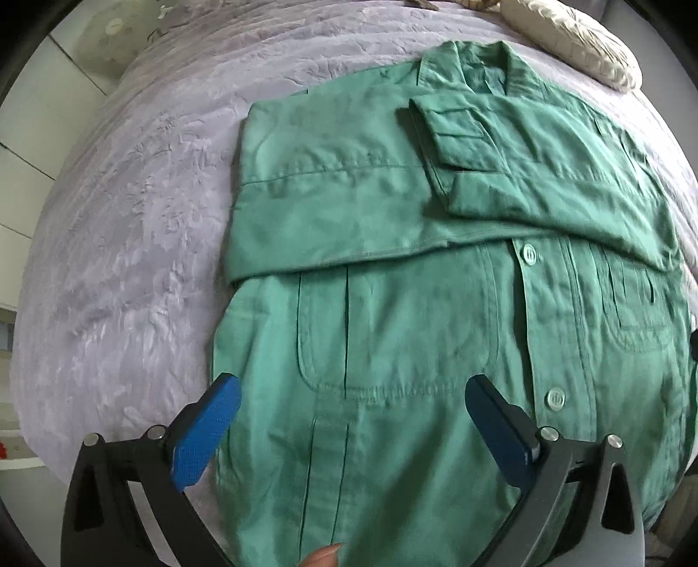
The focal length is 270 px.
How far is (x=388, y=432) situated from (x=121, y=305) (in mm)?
286

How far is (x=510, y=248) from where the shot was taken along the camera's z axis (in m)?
0.176

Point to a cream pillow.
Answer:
(575, 44)

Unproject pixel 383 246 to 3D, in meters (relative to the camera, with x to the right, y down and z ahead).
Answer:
(0.023, -0.036, 0.189)

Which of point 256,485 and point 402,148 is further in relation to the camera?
point 402,148

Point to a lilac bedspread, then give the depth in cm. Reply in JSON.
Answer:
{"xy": [130, 217], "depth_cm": 23.3}

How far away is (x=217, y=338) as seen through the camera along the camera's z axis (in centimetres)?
18.0

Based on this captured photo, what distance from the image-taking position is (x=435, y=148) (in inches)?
8.02

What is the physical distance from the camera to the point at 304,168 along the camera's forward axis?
0.214 meters

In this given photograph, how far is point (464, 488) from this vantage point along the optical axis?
129mm

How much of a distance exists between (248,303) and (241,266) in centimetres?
3.1

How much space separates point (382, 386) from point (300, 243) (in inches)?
4.60

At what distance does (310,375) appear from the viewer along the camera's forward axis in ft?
0.574

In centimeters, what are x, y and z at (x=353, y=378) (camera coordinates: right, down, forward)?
(0.2, 5.3, 17.0)

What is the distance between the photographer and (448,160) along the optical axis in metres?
0.198

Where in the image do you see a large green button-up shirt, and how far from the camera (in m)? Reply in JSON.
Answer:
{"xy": [392, 314], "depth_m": 0.178}

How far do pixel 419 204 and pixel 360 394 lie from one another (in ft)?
0.475

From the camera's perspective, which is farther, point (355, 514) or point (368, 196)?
point (368, 196)

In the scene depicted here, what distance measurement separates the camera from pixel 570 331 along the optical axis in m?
0.149
